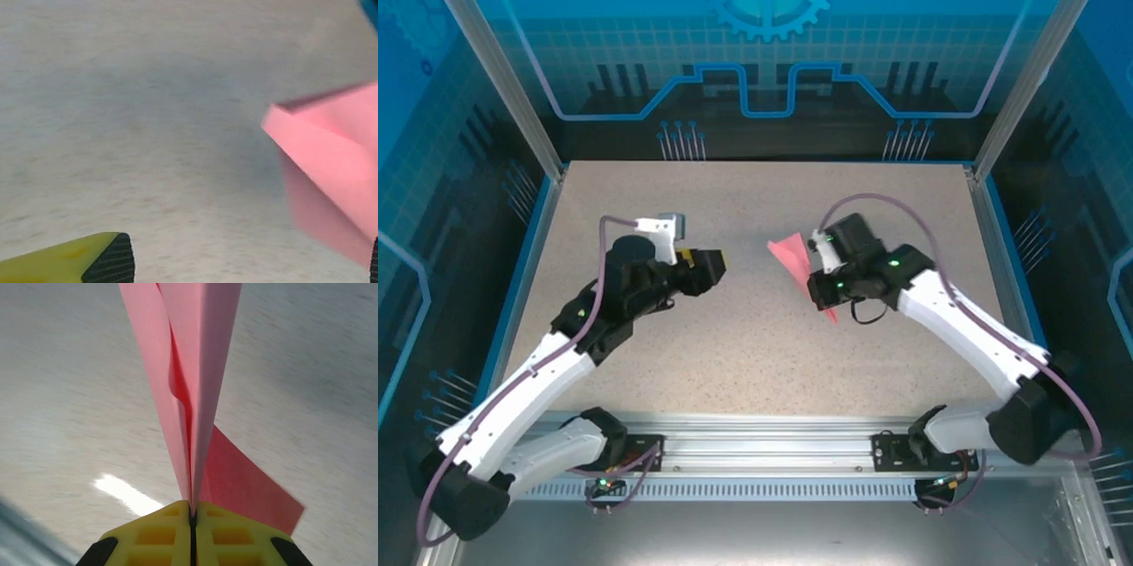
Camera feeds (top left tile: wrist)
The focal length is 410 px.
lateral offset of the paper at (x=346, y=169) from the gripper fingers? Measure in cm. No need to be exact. It comes to 6 cm to the right.
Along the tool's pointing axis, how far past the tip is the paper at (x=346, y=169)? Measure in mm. The paper at (x=346, y=169): 141 mm.
